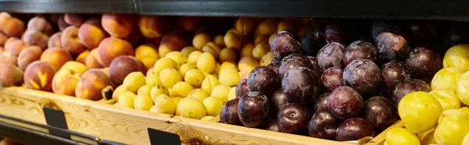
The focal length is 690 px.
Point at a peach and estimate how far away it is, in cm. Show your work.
Position in the image: (92, 84)
Opposite edges: (76, 97), (105, 74)
Size in the image = sqrt((105 - 76)^2 + (97 - 74)^2) = 37 px
Actual size ≈ 7.7 cm
Distance from the camera = focal length * actual size / size in the image = 690 * 7.7 / 37 = 143.6 cm
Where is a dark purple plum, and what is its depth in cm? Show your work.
Position in the image: (354, 129)
Opposite edges: (337, 132), (372, 126)
Size in the image = sqrt((372 - 337)^2 + (132 - 126)^2) = 36 px
Actual size ≈ 5.0 cm
Distance from the camera = focal length * actual size / size in the image = 690 * 5.0 / 36 = 95.8 cm
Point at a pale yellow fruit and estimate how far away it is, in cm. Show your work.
Position in the image: (446, 79)
Opposite edges: (431, 86), (463, 71)
Size in the image = sqrt((463 - 431)^2 + (86 - 71)^2) = 35 px
Actual size ≈ 5.0 cm
Distance from the camera = focal length * actual size / size in the image = 690 * 5.0 / 35 = 98.6 cm
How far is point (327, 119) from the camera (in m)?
0.995
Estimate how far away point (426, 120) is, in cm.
91.3
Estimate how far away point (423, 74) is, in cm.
102.6
